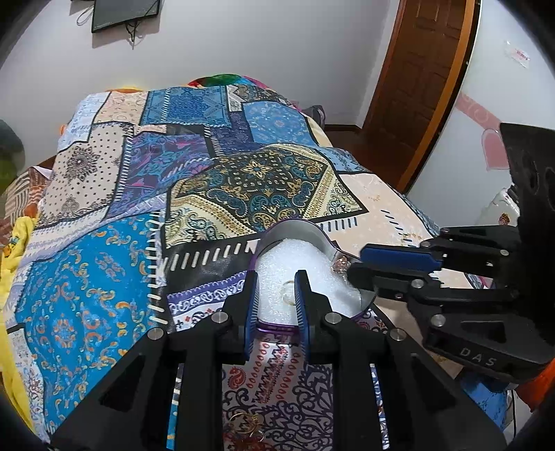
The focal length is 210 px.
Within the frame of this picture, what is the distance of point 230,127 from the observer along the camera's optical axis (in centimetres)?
51.1

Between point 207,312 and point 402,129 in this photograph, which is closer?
point 207,312

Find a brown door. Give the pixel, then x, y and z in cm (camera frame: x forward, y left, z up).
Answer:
(420,80), at (116.9, -118.1, 119.1)

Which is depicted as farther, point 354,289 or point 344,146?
point 344,146

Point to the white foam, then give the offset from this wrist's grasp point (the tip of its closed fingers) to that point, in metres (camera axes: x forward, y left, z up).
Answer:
(295,256), offset (0.041, -0.014, 0.008)

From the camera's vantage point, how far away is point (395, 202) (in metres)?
0.288

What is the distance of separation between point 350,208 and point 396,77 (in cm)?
196.4

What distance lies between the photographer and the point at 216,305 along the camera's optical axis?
154 mm

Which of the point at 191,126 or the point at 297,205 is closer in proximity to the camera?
the point at 297,205

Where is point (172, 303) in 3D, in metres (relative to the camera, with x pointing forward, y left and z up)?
(0.144, 0.083, -0.062)

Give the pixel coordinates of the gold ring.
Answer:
[288, 293]

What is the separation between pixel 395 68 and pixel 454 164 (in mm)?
1222

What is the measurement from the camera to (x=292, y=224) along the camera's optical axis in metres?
0.182

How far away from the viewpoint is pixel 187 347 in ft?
0.199

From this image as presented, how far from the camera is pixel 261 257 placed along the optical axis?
0.166 meters

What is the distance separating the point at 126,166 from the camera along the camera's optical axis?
353 mm

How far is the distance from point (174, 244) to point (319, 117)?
1.558 m

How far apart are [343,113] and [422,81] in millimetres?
887

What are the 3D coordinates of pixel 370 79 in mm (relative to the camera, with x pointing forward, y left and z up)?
(1621, -918, 1433)

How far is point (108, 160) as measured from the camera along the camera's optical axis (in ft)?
1.112
